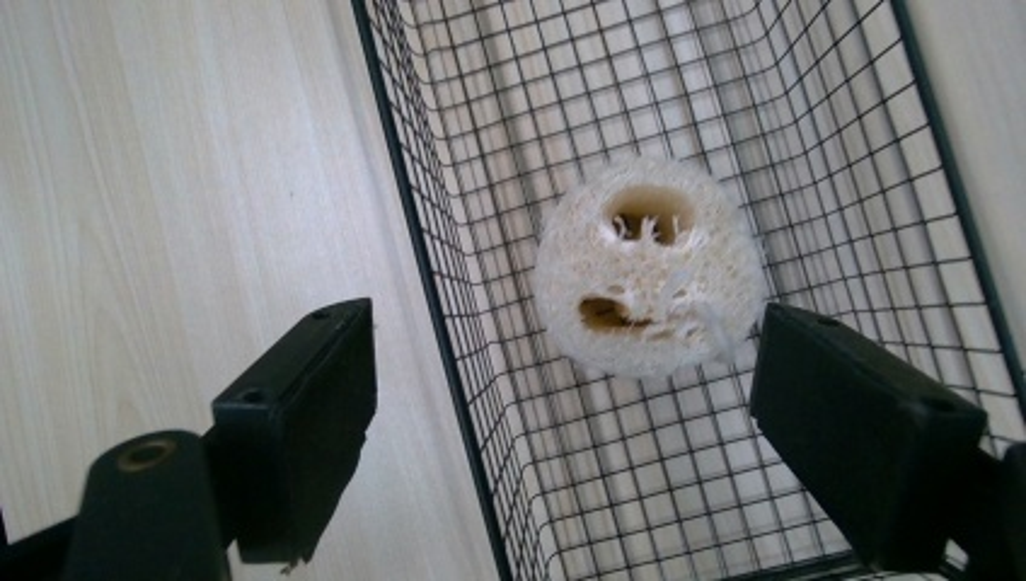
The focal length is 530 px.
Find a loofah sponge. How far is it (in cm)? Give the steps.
Position in the image: (649, 284)
Endpoints: (536, 294), (753, 242)
Apparent size = √((753 − 536)² + (294 − 242)²) = 223 px
Real size ≈ 5.9 cm
Distance from the camera = focal length × real size / apparent size = 530 × 5.9 / 223 = 14.0 cm
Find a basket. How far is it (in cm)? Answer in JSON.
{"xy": [640, 490], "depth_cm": 21.8}
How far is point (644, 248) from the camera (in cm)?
14.4
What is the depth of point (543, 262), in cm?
15.3
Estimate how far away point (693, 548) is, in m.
0.215
